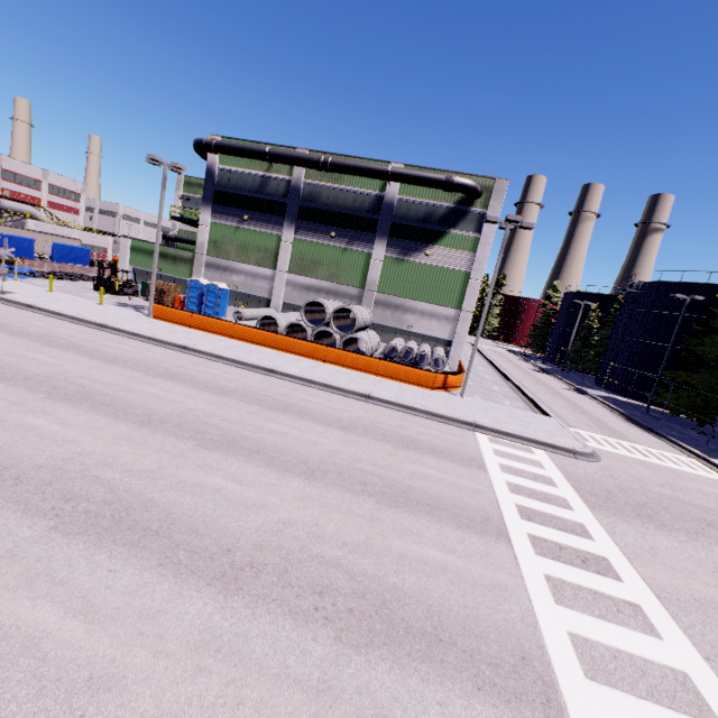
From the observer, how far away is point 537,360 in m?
61.1

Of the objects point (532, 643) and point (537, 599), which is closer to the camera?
point (532, 643)

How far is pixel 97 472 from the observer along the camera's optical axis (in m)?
7.63

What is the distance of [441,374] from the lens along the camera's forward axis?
2083 cm

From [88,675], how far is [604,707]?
6.69 meters

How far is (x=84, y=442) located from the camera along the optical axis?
863cm

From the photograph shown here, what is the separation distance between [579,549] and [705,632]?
91.0 inches

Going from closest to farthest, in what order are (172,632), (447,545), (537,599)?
(172,632)
(537,599)
(447,545)

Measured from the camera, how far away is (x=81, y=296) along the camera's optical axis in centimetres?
2731

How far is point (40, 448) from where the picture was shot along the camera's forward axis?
8.05m

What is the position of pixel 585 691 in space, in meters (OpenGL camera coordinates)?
(3.26, -4.80, -5.18)

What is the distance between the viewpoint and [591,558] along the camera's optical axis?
8430mm

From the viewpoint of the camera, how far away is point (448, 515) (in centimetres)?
890

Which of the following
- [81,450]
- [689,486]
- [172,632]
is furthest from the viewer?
[689,486]

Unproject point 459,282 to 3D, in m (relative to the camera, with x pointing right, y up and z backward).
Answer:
(7.97, 6.10, -28.48)

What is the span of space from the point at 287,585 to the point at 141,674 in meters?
2.16

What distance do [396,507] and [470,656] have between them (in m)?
3.59

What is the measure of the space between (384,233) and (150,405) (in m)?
22.7

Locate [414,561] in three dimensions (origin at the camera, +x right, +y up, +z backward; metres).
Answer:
(1.09, -3.98, -7.05)

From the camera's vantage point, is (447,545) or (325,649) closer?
(325,649)

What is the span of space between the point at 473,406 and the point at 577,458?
17.5 ft

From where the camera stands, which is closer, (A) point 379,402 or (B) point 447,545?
(B) point 447,545

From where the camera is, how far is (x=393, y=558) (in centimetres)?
702
